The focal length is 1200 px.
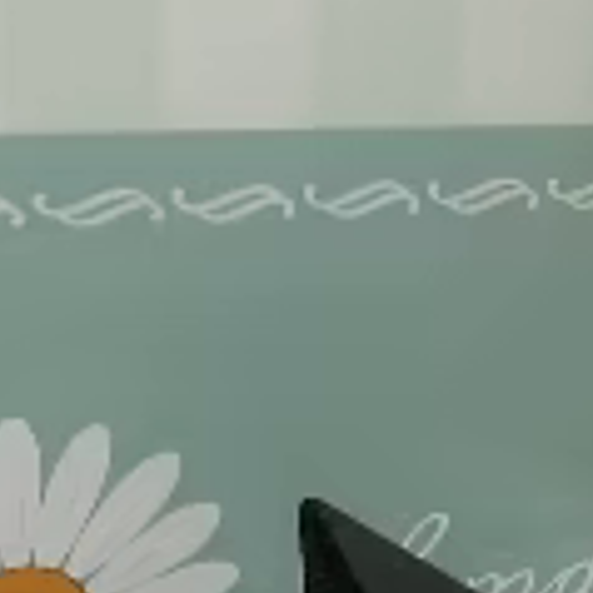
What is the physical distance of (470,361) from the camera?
1.093 ft

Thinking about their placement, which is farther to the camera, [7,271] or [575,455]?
[575,455]

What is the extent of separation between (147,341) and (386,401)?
70mm

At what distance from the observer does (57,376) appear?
11.49 inches

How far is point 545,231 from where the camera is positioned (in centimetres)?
33.3

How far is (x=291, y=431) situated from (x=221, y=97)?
0.09m

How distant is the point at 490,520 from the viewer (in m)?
0.35

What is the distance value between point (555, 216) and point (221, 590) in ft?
0.44

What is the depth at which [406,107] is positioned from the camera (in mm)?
310

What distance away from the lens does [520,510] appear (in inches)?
13.78

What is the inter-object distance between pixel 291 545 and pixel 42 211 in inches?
4.51

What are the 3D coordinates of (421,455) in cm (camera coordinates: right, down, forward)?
(3.4, 4.4, 33.4)

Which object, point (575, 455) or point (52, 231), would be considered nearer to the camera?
point (52, 231)

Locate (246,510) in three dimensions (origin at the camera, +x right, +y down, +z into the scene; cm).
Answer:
(-1.3, 5.7, 31.8)

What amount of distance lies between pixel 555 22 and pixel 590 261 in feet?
0.21

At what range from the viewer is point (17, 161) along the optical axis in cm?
27.8

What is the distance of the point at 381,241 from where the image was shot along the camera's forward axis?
316 mm

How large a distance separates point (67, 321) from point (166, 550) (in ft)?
0.23

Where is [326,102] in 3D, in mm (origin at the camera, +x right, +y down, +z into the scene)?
(7, -48, 303)

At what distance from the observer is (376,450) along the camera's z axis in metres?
0.33
